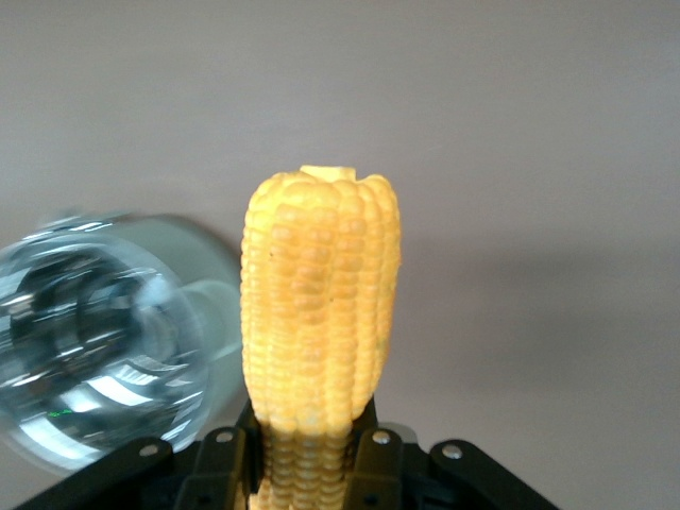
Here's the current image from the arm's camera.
### Compared with the pot at 74,362, is the corn at 320,299 farther from the camera? True or false?
false

### Point 375,300 — depth? [millimetres]
approximately 115 millimetres

### How far away from the viewer does point 84,149 sit? [millimetres]
approximately 473 millimetres

### Depth to point 424,196, please. [millimetres]
approximately 423 millimetres

### How much distance lies between the corn at 320,299 and the pot at 74,362, point to point? [millimetres]
approximately 422 millimetres

